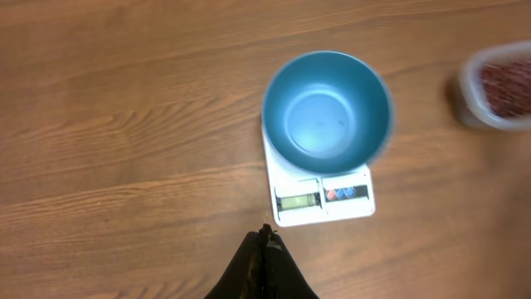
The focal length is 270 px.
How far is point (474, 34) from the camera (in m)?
0.469
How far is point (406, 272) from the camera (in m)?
0.408
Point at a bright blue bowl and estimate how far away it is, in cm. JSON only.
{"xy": [327, 109], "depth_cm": 42.0}
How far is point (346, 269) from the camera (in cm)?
41.1
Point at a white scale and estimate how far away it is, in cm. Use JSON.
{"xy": [314, 198], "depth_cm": 41.1}
